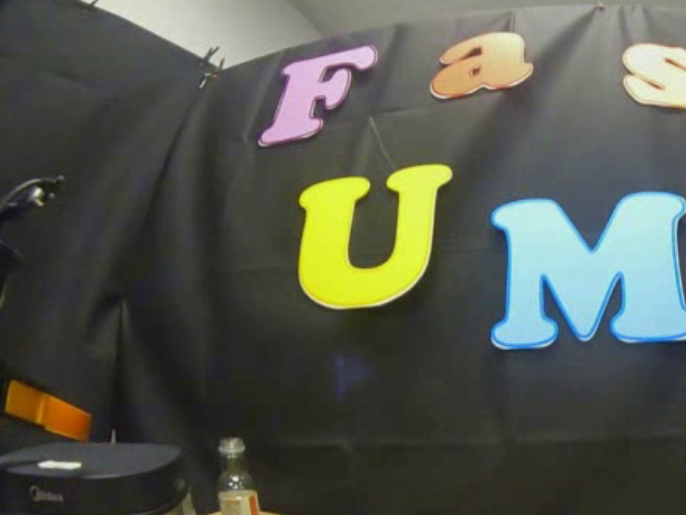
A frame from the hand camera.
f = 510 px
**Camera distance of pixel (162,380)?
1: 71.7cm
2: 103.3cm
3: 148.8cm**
2

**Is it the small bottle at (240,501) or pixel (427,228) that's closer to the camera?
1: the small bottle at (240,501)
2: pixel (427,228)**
1

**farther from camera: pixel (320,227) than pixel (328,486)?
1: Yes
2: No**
1

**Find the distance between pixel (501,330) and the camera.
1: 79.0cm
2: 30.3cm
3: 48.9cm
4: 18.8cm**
1

